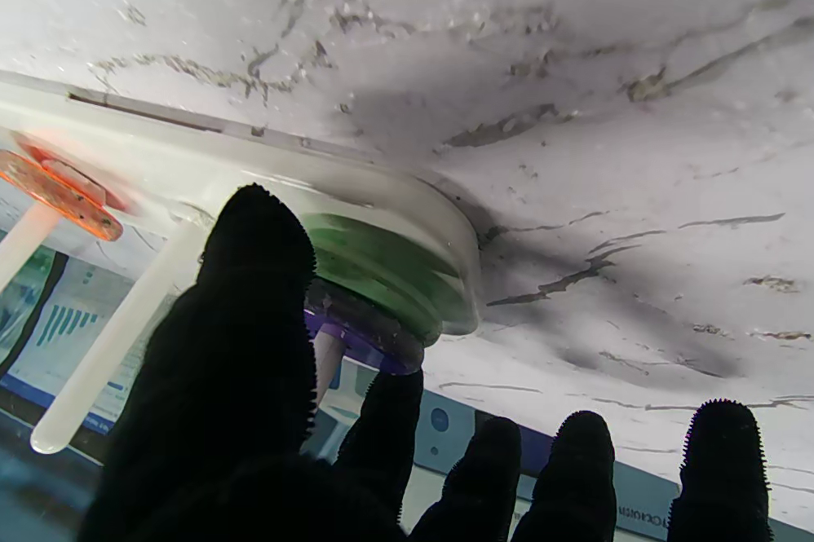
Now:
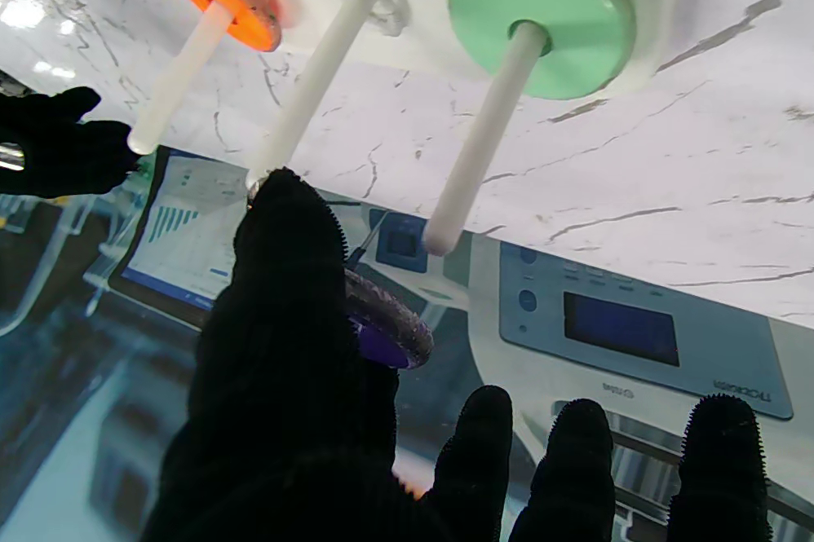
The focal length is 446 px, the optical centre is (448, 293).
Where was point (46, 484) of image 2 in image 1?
out of view
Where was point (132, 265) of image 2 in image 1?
[13, 371]
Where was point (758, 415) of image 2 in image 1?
out of view
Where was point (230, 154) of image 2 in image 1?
[121, 270]
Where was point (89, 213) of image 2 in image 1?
out of view
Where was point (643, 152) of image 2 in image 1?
[494, 351]
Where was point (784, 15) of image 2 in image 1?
[570, 297]
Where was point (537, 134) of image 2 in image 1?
hidden
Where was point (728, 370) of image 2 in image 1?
[634, 494]
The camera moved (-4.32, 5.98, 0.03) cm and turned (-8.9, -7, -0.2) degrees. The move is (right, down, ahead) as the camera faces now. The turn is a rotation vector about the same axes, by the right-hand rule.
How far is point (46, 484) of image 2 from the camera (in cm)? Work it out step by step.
Match in image 1: out of view, so can't triangulate
Estimated depth: about 66.8 cm
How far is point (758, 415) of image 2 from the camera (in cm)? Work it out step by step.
Match in image 1: out of view, so can't triangulate
Estimated depth: about 45.3 cm
